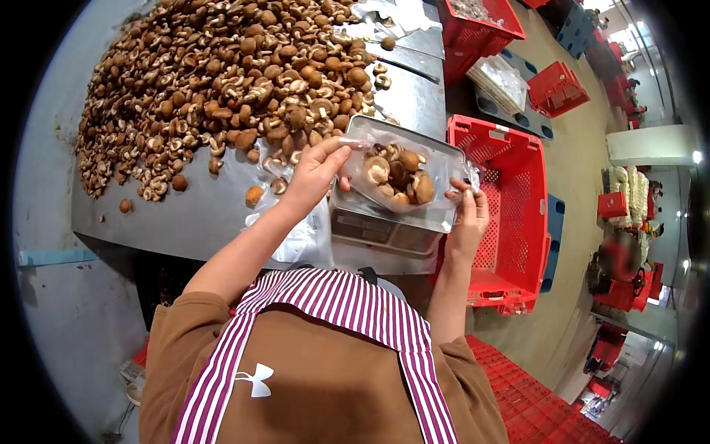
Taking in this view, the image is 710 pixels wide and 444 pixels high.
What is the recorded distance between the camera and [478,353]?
1.34 metres

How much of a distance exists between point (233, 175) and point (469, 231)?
0.62 m

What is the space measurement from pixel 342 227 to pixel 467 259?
345 millimetres

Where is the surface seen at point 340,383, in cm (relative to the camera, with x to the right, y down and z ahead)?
(-1.9, 15.8, 17.9)

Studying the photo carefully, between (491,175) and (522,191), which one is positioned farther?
(491,175)

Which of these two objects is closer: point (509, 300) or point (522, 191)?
point (509, 300)

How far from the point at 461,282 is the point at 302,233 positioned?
42.7cm

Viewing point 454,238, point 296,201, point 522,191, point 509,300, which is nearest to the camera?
point 296,201

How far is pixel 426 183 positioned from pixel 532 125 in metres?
2.06

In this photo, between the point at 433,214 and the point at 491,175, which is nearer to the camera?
the point at 433,214

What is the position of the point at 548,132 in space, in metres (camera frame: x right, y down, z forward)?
(2.071, -0.980, 1.702)

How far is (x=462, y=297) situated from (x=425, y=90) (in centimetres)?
66.1

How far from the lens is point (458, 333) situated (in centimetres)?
36.7

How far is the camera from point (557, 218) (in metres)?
1.75

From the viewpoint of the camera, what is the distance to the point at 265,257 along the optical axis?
32.5 centimetres

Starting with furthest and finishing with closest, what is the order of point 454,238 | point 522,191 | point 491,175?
point 491,175 → point 522,191 → point 454,238

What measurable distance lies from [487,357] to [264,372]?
174.4 cm

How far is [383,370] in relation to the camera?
0.672 ft

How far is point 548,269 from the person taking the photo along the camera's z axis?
6.145 ft

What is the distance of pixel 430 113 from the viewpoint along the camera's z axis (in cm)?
67.1

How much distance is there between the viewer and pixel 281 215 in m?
0.30

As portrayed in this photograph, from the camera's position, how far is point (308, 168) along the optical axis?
29.3 cm

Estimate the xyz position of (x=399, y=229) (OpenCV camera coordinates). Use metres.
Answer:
(0.106, 0.022, 0.601)
